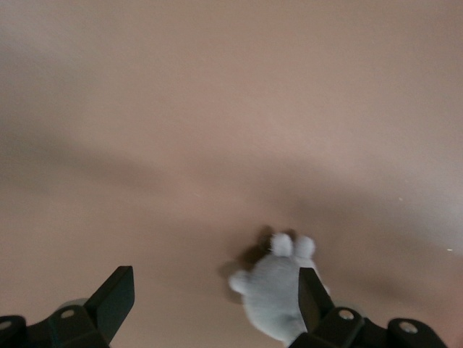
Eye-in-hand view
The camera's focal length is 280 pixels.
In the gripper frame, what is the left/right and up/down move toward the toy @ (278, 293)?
right: 0.054 metres and down: 0.059 metres
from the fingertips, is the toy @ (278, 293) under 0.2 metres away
yep
